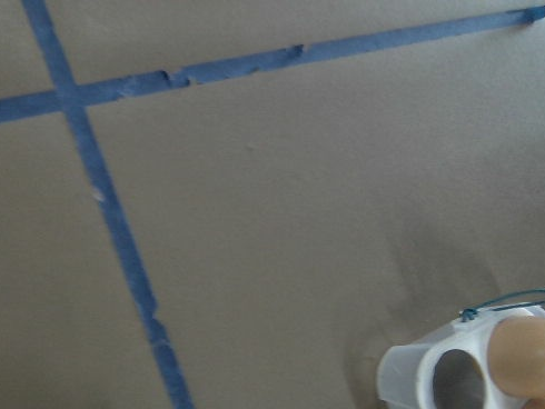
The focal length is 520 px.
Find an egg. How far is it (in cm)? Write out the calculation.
Pixel: (525, 343)
Edge pixels: (524, 317), (524, 397)
Apparent size = 397 - 317 = 80 px
True size: about 4.1 cm
Depth = focal length * true size / apparent size = 520 * 4.1 / 80 = 26.6 cm
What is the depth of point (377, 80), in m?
0.30
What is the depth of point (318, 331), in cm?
26.7
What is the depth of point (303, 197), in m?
0.27
